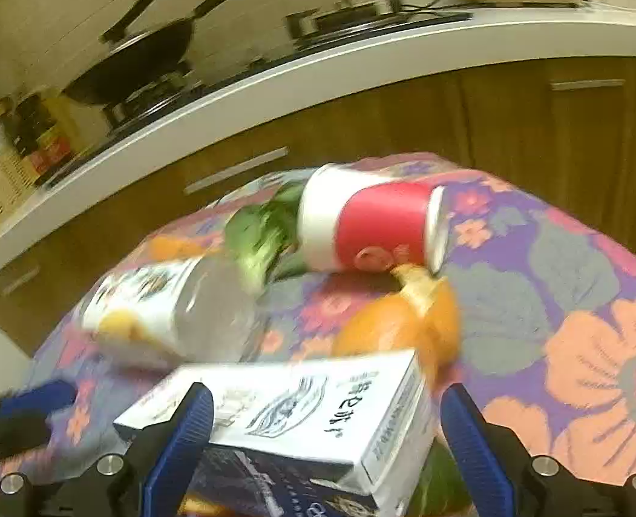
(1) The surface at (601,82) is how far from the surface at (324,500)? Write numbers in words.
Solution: Fifty-nine centimetres.
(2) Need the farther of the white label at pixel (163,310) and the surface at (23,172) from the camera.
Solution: The surface at (23,172).
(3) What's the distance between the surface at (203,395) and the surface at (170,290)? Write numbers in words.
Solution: Ten centimetres.
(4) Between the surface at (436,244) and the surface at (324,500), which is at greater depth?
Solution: The surface at (436,244).
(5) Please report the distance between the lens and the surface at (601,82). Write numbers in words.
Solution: Thirty-seven centimetres.
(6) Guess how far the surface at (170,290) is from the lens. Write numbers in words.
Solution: Nineteen centimetres.
